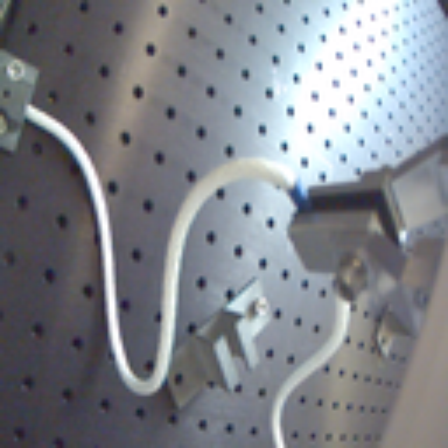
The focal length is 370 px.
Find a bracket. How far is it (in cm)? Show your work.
Position in the image: (208, 358)
Edges: (176, 399), (268, 307)
Apparent size = sqrt((268 - 176)**2 + (399 - 307)**2) = 130 px
Actual size ~ 8.4 cm
Distance from the camera = focal length * actual size / apparent size = 370 * 8.4 / 130 = 23.9 cm
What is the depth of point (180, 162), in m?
0.241
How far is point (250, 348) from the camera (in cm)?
23.8
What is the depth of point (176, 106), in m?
0.239
